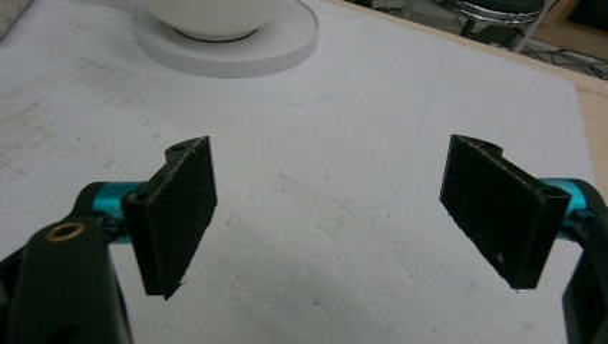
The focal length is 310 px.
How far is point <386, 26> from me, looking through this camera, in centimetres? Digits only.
34.5
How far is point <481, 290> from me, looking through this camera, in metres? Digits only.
0.150
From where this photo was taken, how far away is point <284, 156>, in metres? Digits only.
0.195
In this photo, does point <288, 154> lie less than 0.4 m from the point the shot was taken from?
yes
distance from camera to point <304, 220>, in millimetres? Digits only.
166
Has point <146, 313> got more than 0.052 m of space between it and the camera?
yes
